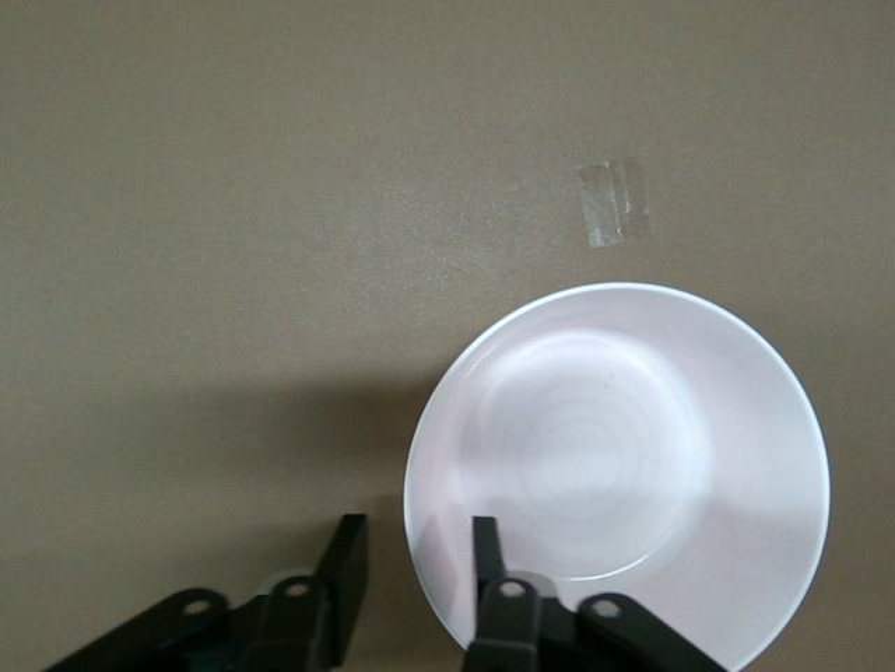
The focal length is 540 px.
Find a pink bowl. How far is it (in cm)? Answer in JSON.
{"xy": [616, 464], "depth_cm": 19.3}
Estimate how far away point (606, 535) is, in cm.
19.3
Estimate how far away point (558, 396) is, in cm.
19.1
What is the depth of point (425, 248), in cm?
18.9
